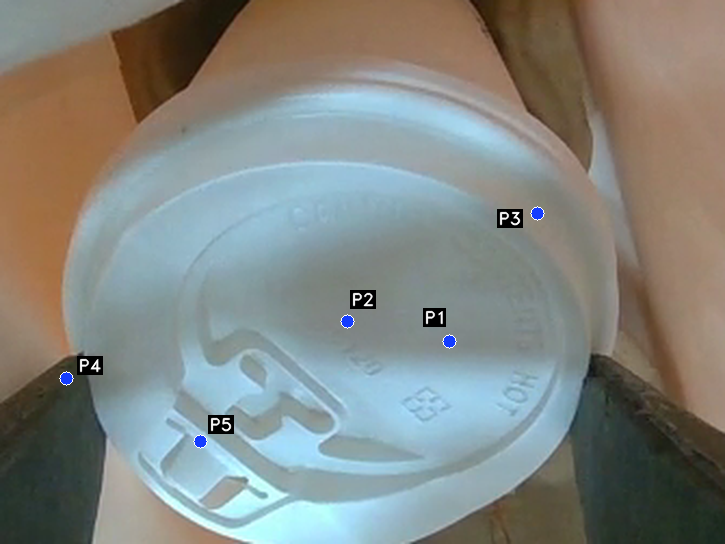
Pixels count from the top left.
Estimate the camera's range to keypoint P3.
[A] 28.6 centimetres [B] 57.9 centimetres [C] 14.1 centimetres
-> C
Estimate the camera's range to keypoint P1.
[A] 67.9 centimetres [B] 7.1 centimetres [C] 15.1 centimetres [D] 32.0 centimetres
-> C
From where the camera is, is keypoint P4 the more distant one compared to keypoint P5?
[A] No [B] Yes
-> A
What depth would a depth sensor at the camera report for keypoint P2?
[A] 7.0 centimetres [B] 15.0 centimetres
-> B
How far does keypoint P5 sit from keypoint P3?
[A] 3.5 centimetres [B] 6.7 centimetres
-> B
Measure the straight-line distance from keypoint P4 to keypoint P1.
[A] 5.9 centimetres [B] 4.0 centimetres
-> A
